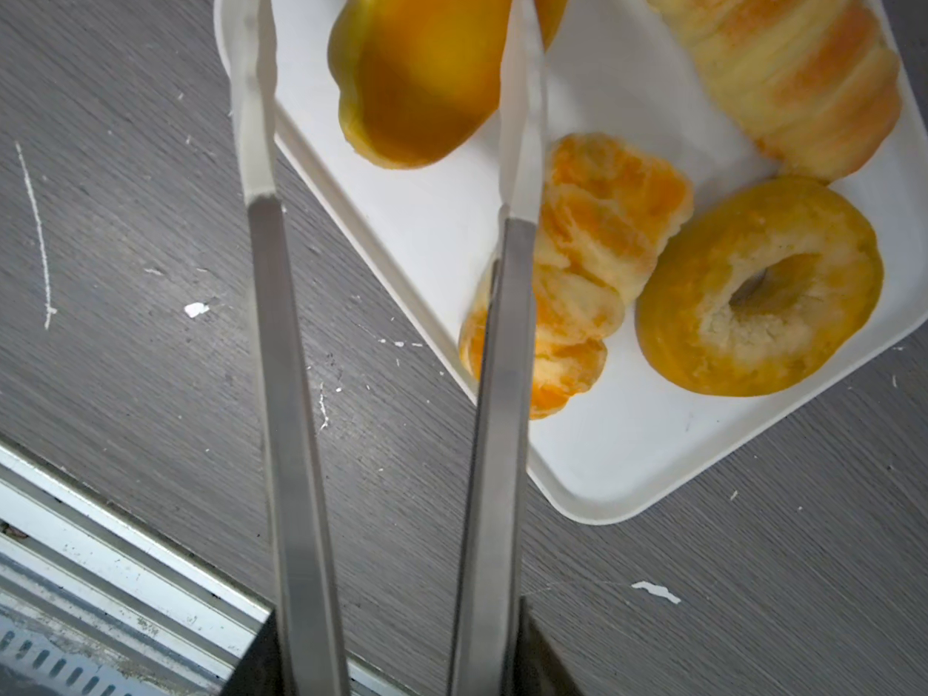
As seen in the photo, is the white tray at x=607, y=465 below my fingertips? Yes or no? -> no
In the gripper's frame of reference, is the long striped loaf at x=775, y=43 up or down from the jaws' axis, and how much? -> up by 0.099 metres
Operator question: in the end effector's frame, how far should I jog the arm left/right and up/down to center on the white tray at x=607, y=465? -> right by 0.117 metres / down by 0.091 metres
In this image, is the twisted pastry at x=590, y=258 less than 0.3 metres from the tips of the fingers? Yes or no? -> yes
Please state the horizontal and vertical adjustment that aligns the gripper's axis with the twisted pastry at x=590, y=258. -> right by 0.076 metres / up by 0.029 metres
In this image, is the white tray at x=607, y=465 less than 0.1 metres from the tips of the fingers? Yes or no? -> no
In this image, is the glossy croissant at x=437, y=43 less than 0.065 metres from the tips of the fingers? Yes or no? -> no
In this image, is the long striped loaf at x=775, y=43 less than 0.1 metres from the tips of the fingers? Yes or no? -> no
